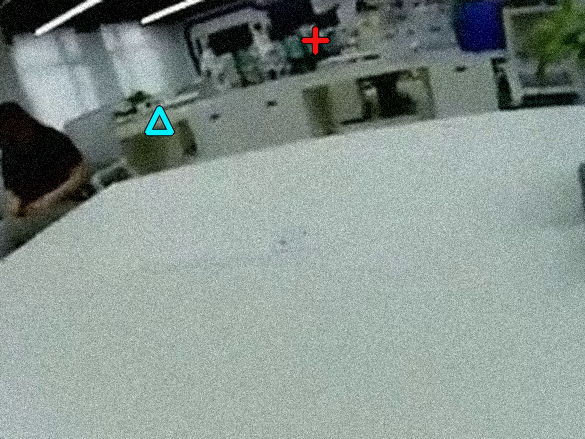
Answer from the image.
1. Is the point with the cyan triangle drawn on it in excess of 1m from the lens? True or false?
true
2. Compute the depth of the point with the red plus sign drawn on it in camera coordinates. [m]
about 4.53m
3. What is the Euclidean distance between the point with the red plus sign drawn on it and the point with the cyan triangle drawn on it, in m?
about 2.39m
